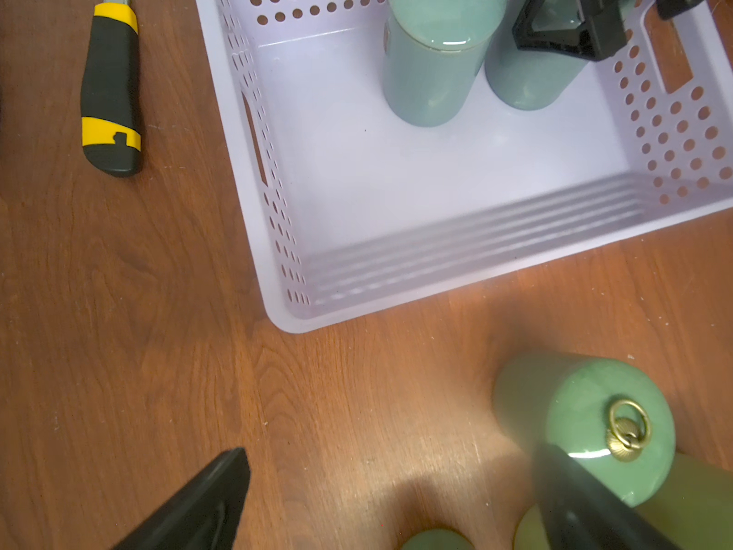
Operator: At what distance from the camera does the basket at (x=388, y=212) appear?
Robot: That's 26.9 cm.
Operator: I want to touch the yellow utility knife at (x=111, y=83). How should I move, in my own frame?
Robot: I'd say 22.8 cm to the left, 10.9 cm up and 22.8 cm forward.
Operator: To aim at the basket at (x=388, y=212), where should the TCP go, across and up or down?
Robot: It needs 0.4 cm to the left and 1.6 cm up.
